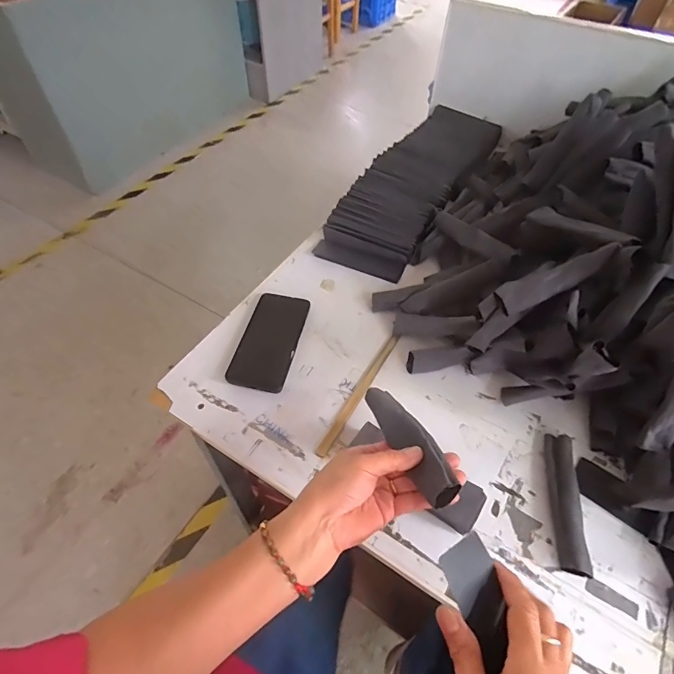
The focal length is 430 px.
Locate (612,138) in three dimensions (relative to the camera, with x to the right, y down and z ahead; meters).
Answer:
(0.395, -0.285, 0.610)

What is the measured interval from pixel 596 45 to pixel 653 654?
3.033ft

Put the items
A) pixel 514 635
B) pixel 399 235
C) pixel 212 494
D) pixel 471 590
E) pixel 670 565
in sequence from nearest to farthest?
pixel 514 635 < pixel 471 590 < pixel 670 565 < pixel 399 235 < pixel 212 494

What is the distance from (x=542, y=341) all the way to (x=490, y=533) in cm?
23.1

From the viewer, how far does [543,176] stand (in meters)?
0.687

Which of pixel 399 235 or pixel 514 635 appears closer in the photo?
pixel 514 635

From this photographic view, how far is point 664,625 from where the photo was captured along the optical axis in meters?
0.420

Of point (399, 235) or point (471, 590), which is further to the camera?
point (399, 235)

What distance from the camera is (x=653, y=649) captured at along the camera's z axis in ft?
1.343

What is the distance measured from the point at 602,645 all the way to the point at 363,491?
289 mm

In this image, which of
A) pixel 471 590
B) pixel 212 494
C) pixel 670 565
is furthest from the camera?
pixel 212 494

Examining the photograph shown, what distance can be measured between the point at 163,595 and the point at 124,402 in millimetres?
1298

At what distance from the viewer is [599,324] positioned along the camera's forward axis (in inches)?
19.76

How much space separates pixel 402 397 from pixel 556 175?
1.428ft

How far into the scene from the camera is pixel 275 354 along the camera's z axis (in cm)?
58.9

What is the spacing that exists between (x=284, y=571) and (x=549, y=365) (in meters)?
0.384

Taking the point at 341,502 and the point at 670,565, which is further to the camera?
the point at 670,565

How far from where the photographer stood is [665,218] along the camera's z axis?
1.576 ft

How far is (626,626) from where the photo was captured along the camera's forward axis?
41.8 centimetres

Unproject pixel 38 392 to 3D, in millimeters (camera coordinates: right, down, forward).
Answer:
(-1056, 195, 1506)

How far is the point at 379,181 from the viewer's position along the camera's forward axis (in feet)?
2.588

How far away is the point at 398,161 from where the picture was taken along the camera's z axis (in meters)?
0.859

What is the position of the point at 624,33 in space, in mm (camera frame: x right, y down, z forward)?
(507, -535, 749)
